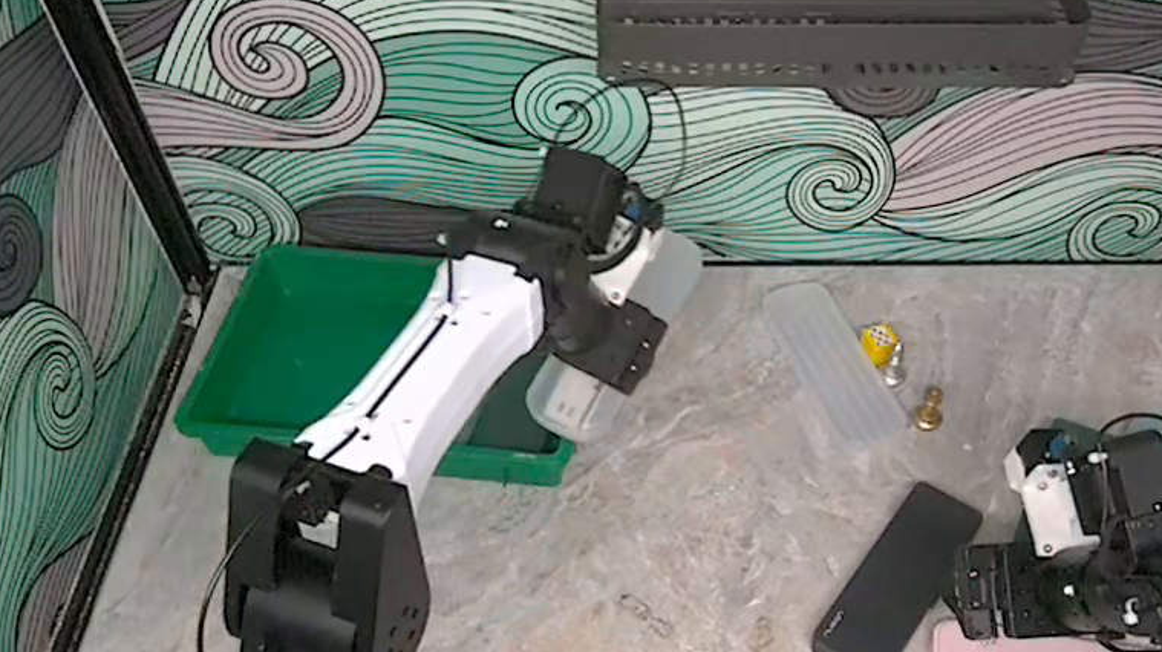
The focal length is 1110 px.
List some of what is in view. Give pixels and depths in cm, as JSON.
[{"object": "black pencil case", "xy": [867, 632], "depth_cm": 92.6}, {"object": "upright clear pencil case", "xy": [830, 358], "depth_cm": 113.6}]
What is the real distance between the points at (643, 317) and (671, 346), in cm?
29.5
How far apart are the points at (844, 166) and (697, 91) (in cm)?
18.6
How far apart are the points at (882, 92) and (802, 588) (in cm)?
49.7
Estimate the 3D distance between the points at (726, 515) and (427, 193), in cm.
49.7
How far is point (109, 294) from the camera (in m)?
1.104
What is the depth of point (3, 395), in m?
0.933
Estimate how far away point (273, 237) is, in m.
1.252
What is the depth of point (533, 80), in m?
1.102
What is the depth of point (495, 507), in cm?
104.0
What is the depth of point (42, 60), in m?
0.993
